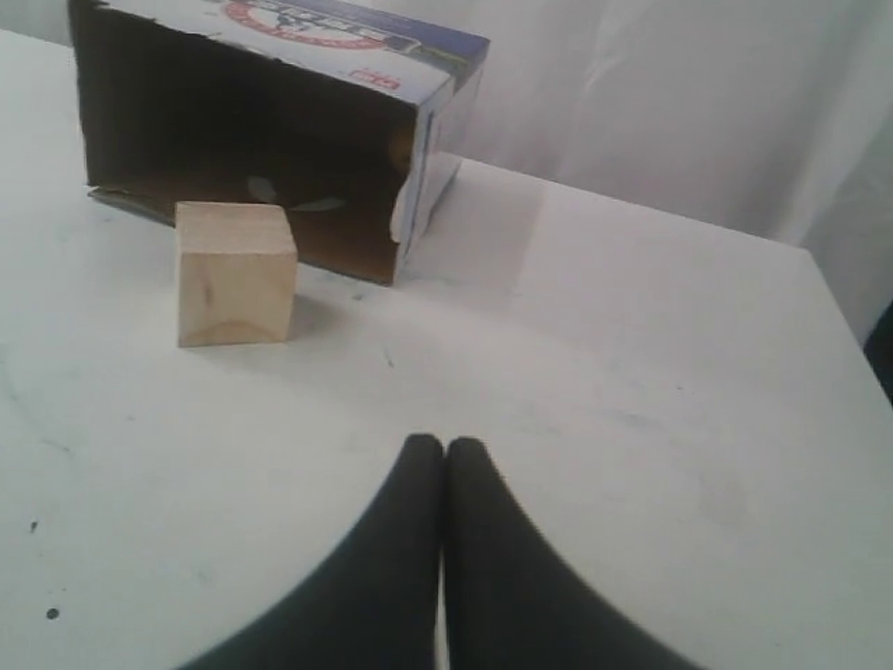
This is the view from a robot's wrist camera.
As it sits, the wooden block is 60 mm tall.
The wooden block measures 60 mm across.
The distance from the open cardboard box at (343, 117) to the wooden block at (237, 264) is 129 mm.
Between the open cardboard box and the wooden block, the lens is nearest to the wooden block.
